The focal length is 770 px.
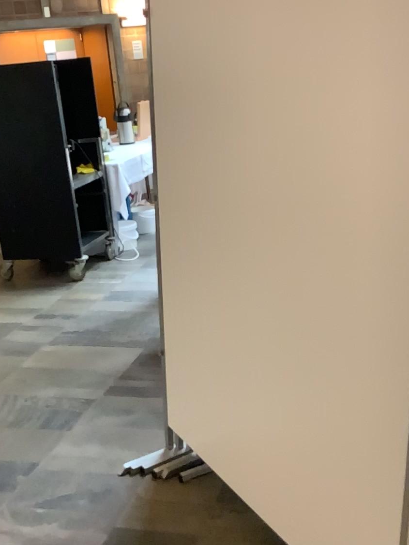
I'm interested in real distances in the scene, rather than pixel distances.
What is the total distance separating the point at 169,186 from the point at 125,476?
43.6 inches

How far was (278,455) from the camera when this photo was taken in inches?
89.9

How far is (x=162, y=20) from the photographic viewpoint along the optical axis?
2289 mm

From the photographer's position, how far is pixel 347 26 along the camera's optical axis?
5.41 feet

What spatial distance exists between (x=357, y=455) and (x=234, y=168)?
0.84 metres

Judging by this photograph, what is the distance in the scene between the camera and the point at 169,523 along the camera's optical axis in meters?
2.56

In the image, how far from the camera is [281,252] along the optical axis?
6.71 ft

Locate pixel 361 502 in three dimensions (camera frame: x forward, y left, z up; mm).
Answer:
(1969, -400, -585)

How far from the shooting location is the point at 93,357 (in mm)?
4054

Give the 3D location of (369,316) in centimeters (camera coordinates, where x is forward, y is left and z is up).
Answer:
(180, -38, -10)

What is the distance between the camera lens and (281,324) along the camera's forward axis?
212cm

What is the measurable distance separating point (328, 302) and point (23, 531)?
1393 mm

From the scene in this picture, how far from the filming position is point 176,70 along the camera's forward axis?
90.5 inches

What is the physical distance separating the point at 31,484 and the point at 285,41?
1903mm

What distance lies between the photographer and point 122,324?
450cm

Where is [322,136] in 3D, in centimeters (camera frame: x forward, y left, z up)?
(181, -28, 32)
